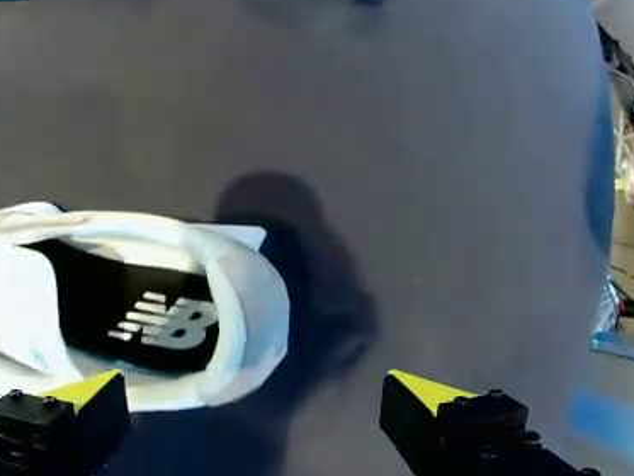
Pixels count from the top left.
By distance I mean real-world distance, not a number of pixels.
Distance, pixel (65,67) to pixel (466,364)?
Approx. 39.1 centimetres.
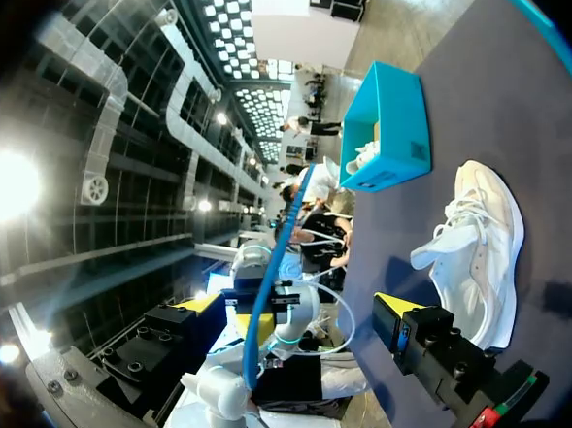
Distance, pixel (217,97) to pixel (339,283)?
Approx. 741.2 centimetres.
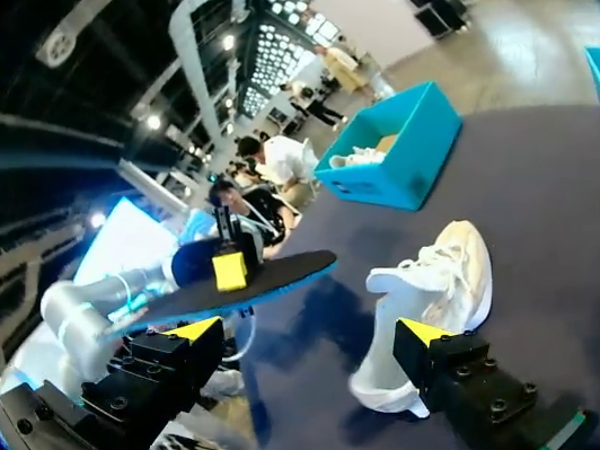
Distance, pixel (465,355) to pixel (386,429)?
Approx. 29.9 centimetres.
